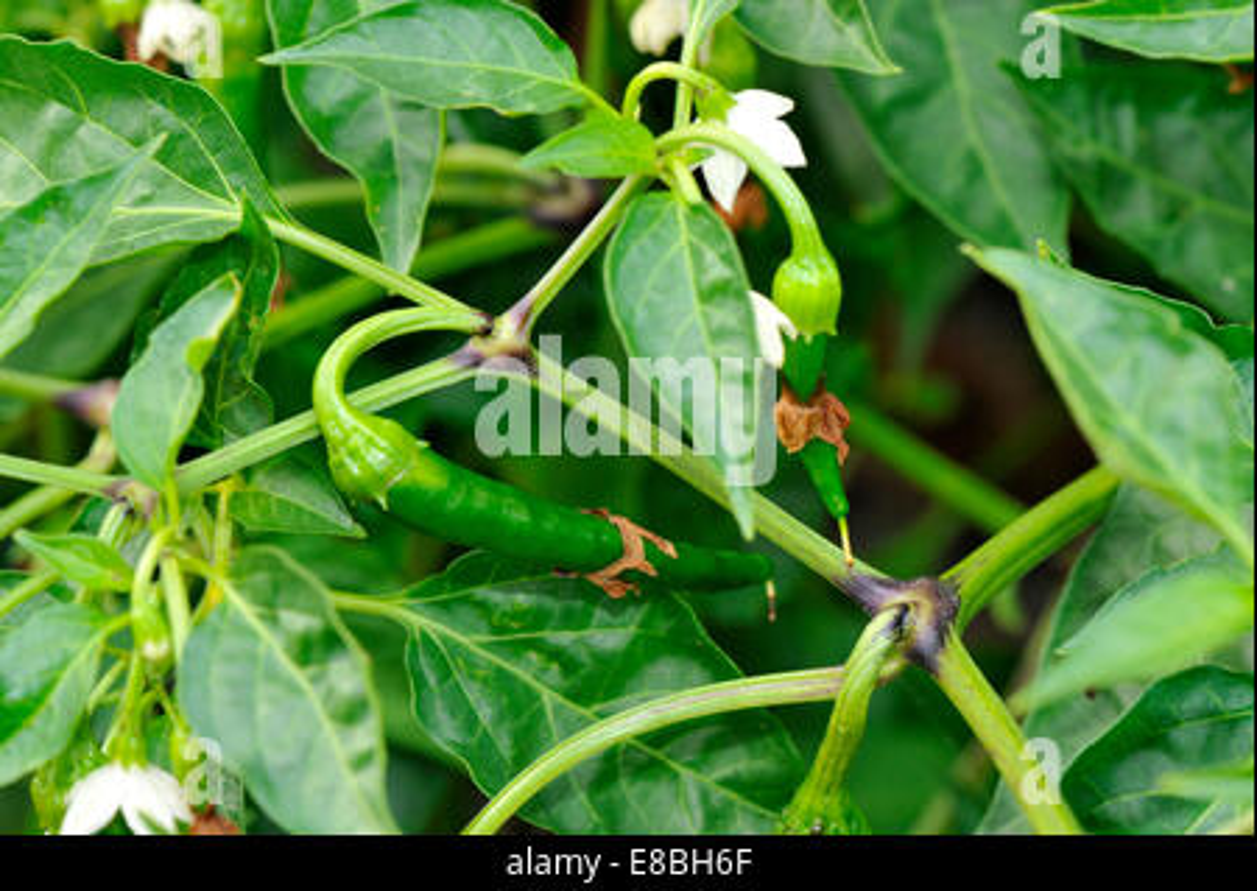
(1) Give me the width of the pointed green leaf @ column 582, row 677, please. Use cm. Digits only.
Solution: 3.6
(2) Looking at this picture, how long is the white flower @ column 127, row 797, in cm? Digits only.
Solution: 1.5
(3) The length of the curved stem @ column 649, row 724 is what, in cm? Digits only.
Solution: 5.5
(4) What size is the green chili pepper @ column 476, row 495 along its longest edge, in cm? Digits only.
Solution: 6.6
